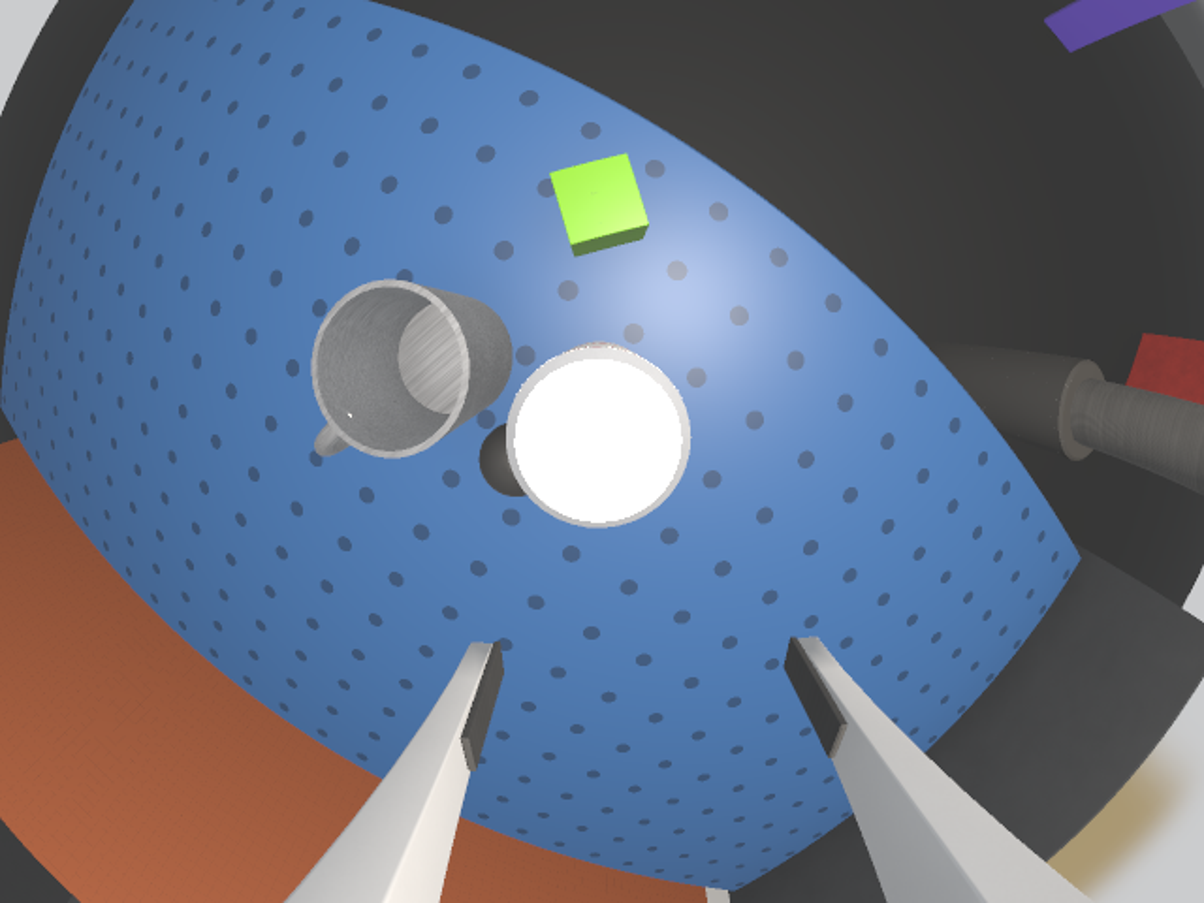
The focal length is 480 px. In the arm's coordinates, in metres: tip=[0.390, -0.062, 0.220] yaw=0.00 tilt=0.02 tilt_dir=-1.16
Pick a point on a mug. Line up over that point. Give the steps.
Mug: at (405, 367)
Spot straight below the gripper: (618, 449)
Error right in the picture ≈ -0.130 m
Error up in the picture ≈ 0.052 m
Picture right, in the arm's axes = (cos(yaw), sin(yaw)) = (cos(0.00), sin(0.00)) = (1.000, 0.000)
Picture up, in the arm's axes = (-sin(yaw), cos(yaw)) = (0.000, 1.000)
Move = error right · picture right + error up · picture up = -0.130 · (1.000, 0.000) + 0.052 · (0.000, 1.000) = (-0.130, 0.052) m
New position = tip + move = (0.390, -0.062) + (-0.130, 0.052) = (0.260, -0.010) m
Distance to move = √((-0.130)² + 0.052²) = 0.140 m
Already lined up (within 0.02 m)? 0.140 ≥ 0.02, so no
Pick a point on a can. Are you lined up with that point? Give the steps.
Can: at (599, 435)
Spot straight below the gripper: (618, 449)
Error right in the picture ≈ -0.011 m
Error up in the picture ≈ 0.034 m
Picture right, in the arm's axes = (cos(yaw), sin(yaw)) = (cos(0.00), sin(0.00)) = (1.000, 0.000)
Picture up, in the arm's axes = (-sin(yaw), cos(yaw)) = (0.000, 1.000)
Move = error right · picture right + error up · picture up = -0.011 · (1.000, 0.000) + 0.034 · (0.000, 1.000) = (-0.011, 0.034) m
New position = tip + move = (0.390, -0.062) + (-0.011, 0.034) = (0.379, -0.028) m
Distance to move = √((-0.011)² + 0.034²) = 0.036 m
Lined up (within 0.02 m)? 0.036 ≥ 0.02, so no
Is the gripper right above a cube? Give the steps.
Cube: at (601, 204)
Spot straight below the gripper: (618, 449)
Error right in the picture ≈ -0.011 m
Error up in the picture ≈ 0.136 m
Picture right, in the arm's axes = (cos(yaw), sin(yaw)) = (cos(0.00), sin(0.00)) = (1.000, 0.000)
Picture up, in the arm's axes = (-sin(yaw), cos(yaw)) = (0.000, 1.000)
Move = error right · picture right + error up · picture up = -0.011 · (1.000, 0.000) + 0.136 · (0.000, 1.000) = (-0.011, 0.136) m
New position = tip + move = (0.390, -0.062) + (-0.011, 0.136) = (0.379, 0.074) m
Distance to move = √((-0.011)² + 0.136²) = 0.136 m
Lined up (within 0.02 m)? 0.136 ≥ 0.02, so no
